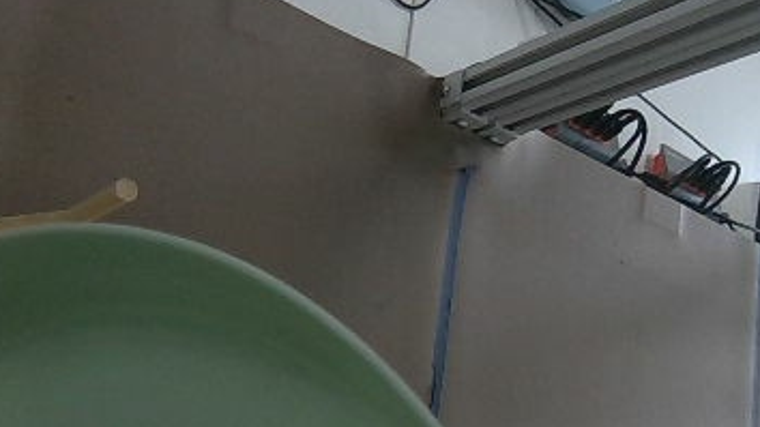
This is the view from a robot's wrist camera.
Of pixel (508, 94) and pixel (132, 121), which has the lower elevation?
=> It's pixel (132, 121).
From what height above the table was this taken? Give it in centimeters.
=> The camera is at 53.2 cm.
